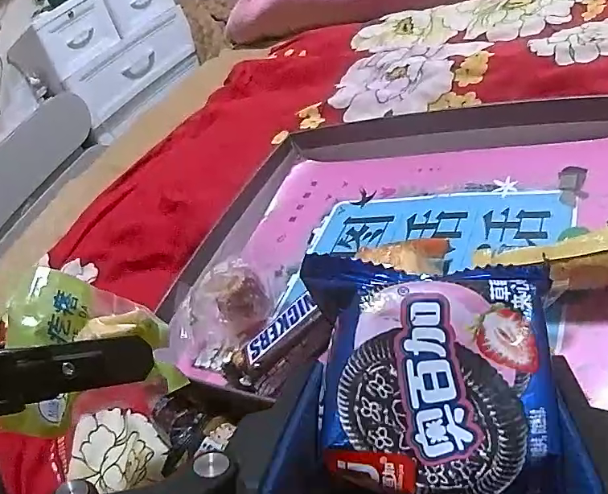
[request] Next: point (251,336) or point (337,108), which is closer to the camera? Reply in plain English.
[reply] It's point (251,336).
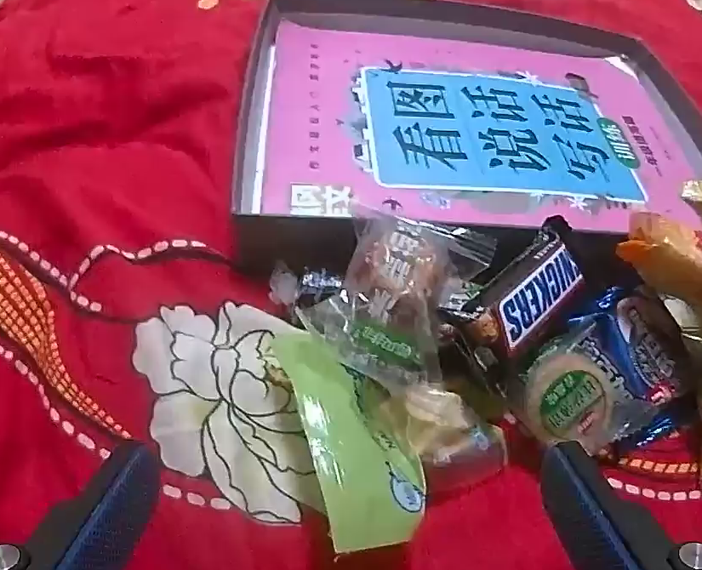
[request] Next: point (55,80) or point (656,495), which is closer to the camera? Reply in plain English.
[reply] It's point (656,495).
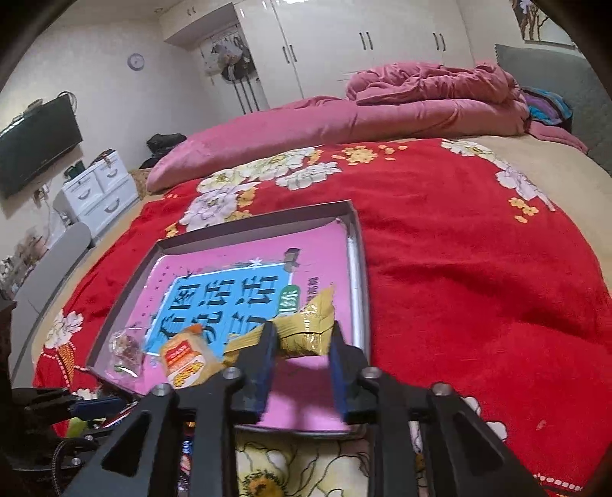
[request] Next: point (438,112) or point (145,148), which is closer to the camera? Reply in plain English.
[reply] It's point (438,112).
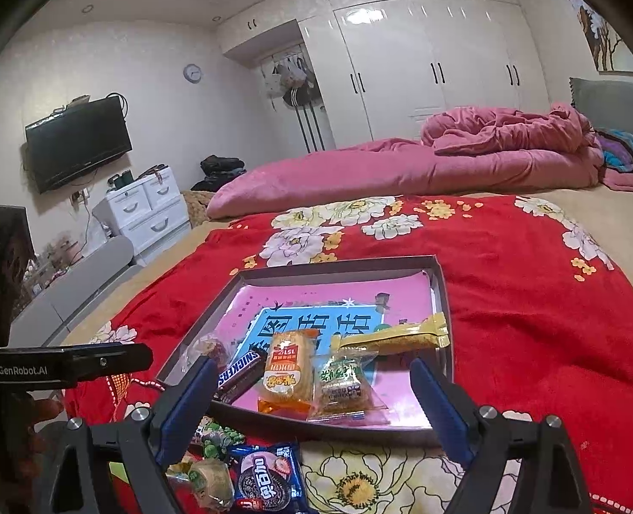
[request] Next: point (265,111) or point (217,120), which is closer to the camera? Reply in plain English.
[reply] It's point (217,120).
